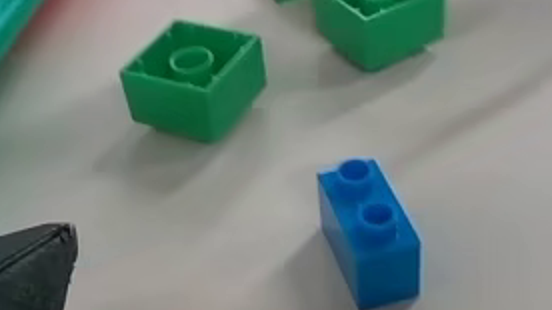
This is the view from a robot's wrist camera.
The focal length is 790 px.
> Suppose the left side of the image were blacked out. Would the small blue block seen at (367, 225) be hidden? Answer in JSON.
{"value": "no"}
> Is it false or true that the green block seen at (197, 79) lies on the side of the small blue block seen at (367, 225) opposite the left? Answer in JSON.
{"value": "false"}
